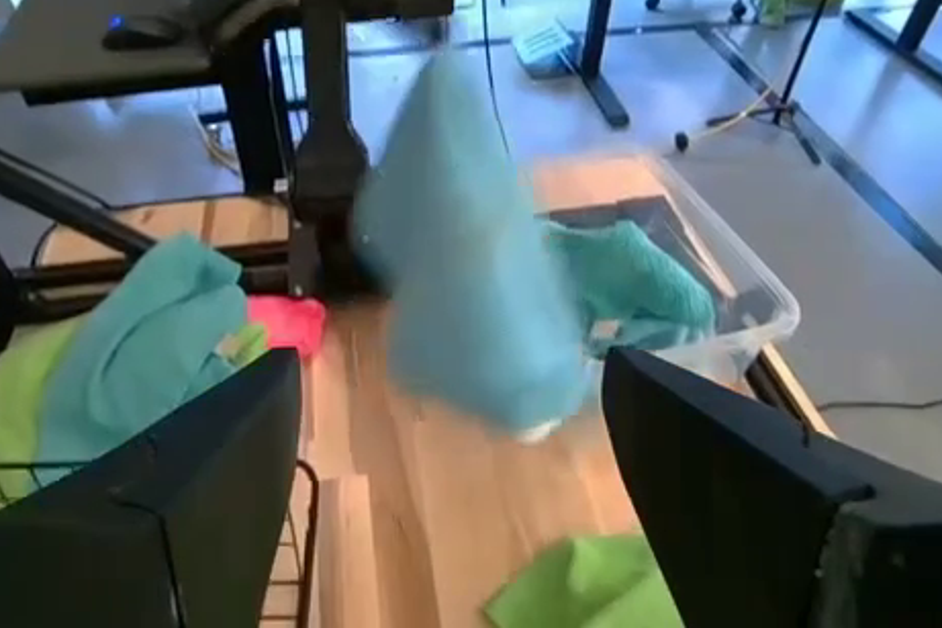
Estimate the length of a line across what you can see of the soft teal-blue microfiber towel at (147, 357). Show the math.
True size ≈ 24.5 cm
Opposite edges: (53, 461), (234, 263)
Size in the image = sqrt((234 - 53)^2 + (461 - 263)^2) = 268 px
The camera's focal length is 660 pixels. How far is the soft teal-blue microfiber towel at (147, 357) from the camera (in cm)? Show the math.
Distance from the camera = focal length * true size / size in the image = 660 * 24.5 / 268 = 60.3 cm
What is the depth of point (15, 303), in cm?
68.8
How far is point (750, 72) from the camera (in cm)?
281.2
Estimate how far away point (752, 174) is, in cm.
231.8
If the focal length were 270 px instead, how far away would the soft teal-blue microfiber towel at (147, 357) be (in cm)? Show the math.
Distance from the camera = focal length * true size / size in the image = 270 * 24.5 / 268 = 24.7 cm
